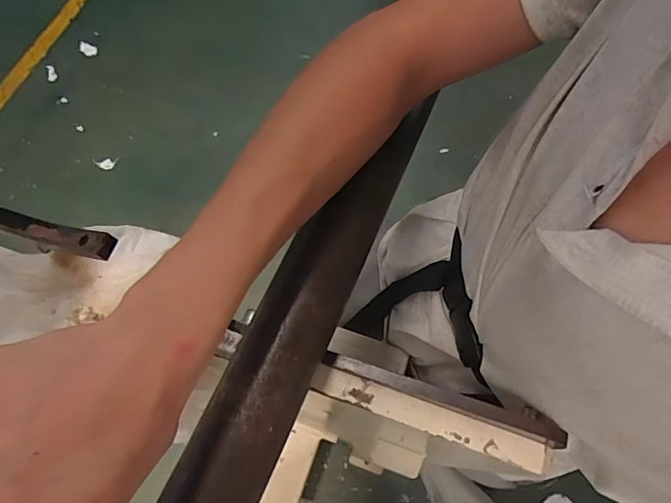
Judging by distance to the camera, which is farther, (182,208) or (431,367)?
(182,208)

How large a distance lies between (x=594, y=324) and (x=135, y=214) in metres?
1.786

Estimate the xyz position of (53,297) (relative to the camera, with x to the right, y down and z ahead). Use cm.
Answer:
(-22.0, 3.6, 34.5)

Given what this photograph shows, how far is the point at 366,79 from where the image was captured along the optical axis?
10.92 inches

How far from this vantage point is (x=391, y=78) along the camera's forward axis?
0.280 metres

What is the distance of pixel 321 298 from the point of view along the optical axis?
304 millimetres

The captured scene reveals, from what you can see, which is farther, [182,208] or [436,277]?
[182,208]

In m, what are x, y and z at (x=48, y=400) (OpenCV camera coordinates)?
(-0.119, 0.061, 0.182)

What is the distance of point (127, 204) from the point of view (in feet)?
5.650

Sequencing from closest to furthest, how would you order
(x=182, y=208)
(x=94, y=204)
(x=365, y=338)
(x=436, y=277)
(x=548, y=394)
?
(x=548, y=394), (x=436, y=277), (x=365, y=338), (x=94, y=204), (x=182, y=208)

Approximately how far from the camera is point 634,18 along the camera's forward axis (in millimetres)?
216

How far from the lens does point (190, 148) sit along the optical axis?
5.971ft

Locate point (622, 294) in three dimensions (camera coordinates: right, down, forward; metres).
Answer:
(0.120, 0.018, 0.190)

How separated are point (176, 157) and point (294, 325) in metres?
1.676

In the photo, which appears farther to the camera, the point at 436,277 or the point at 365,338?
the point at 365,338

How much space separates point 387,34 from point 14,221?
0.934 feet

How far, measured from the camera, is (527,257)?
27.8 centimetres

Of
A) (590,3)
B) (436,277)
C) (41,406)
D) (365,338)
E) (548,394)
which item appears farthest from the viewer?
(365,338)

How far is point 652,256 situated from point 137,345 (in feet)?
0.734

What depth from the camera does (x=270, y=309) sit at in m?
0.299

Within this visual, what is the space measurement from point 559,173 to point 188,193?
5.734ft

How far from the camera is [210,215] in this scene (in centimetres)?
24.7

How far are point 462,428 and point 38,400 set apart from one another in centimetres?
26.4
